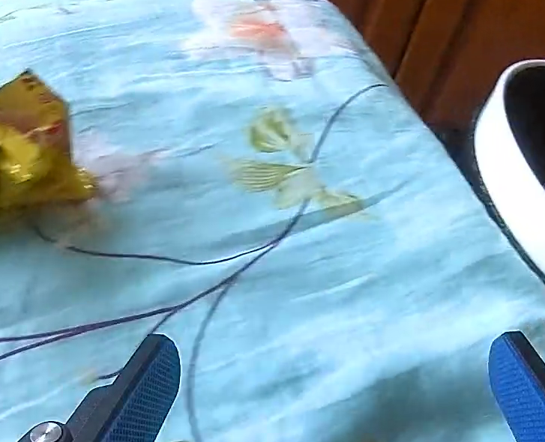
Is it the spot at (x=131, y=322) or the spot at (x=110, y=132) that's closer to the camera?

the spot at (x=131, y=322)

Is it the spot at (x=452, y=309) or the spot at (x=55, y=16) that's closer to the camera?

the spot at (x=452, y=309)

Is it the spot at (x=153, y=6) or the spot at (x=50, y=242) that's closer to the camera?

the spot at (x=50, y=242)

